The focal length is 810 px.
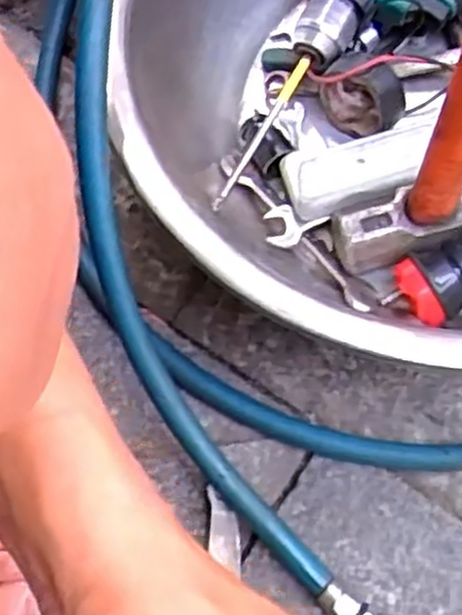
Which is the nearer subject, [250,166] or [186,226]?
[186,226]

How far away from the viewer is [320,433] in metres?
0.49

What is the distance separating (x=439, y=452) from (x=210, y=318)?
0.17 m

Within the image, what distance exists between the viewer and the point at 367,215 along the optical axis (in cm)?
49.5

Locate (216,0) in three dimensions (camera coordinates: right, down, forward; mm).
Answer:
(-10, -214, 548)

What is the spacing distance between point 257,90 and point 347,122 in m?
0.07

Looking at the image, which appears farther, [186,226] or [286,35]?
[286,35]

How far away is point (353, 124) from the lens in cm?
55.6

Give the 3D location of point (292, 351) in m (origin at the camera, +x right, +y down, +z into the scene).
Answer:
(0.040, 0.028, 0.518)

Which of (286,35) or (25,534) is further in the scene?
(286,35)

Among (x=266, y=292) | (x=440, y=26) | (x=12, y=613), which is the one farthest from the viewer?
(x=440, y=26)

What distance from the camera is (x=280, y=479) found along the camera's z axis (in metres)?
0.49

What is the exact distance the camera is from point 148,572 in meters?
0.24

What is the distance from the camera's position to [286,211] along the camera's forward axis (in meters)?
0.53

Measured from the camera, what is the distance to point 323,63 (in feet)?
1.75

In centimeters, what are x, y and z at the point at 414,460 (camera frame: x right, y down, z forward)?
(10.8, 9.0, 47.5)

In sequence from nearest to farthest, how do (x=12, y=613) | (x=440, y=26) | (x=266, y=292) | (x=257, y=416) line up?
(x=266, y=292) → (x=12, y=613) → (x=257, y=416) → (x=440, y=26)

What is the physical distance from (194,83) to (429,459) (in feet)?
0.97

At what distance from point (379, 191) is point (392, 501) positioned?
191 mm

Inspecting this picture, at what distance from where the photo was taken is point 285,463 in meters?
0.50

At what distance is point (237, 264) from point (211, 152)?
18.1 cm

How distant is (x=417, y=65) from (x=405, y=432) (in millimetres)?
252

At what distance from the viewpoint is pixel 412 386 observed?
50.3 centimetres
